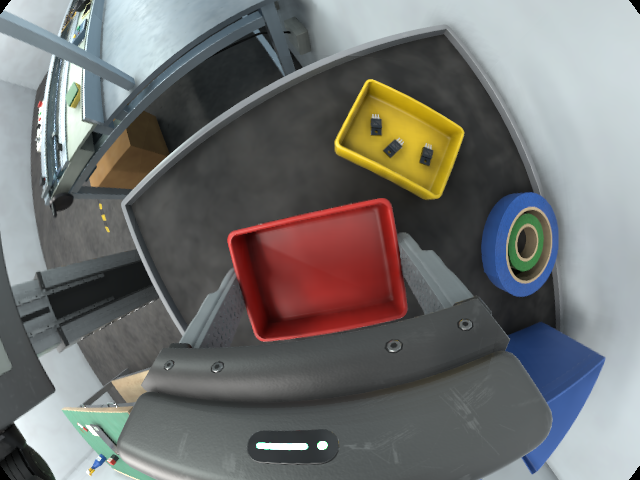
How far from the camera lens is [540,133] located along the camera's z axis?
0.152 metres

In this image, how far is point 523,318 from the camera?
212mm

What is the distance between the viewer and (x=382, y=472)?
0.026m

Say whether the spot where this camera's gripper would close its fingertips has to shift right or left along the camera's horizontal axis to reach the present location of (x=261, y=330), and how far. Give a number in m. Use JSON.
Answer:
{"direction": "left", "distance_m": 0.039}

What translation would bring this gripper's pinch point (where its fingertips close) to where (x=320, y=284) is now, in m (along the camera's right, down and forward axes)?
(0.001, 0.015, 0.010)

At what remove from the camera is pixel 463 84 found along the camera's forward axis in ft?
0.614

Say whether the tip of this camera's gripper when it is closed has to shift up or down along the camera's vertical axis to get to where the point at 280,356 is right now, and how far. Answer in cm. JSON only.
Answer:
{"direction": "down", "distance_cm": 1.6}

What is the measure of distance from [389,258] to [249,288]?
0.095 metres

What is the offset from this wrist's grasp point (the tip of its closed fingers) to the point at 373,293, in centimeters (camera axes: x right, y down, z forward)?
(3.9, 2.2, 0.9)

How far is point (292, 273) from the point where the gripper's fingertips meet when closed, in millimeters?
22

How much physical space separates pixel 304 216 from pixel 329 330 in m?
0.071

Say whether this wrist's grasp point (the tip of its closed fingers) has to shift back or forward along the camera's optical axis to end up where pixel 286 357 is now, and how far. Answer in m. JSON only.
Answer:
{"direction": "back", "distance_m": 0.093}

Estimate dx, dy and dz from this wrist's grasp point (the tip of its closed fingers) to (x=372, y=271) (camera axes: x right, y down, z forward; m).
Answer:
(0.037, 0.006, 0.007)

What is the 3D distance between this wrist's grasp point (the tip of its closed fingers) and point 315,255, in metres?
0.010

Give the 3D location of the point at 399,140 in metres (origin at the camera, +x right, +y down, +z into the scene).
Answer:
(0.074, -0.093, 0.199)

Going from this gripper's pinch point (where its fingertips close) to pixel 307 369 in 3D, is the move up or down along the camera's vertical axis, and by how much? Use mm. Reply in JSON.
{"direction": "down", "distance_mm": 17}

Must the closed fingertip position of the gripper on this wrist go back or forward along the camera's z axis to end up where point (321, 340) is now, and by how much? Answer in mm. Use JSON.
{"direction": "back", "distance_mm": 90}

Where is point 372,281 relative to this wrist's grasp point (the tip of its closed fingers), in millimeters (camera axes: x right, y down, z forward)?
(38, 13, 8)

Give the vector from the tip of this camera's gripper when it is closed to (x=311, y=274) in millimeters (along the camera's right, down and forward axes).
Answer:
(-5, 8, 10)

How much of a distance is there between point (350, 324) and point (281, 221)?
7.6cm
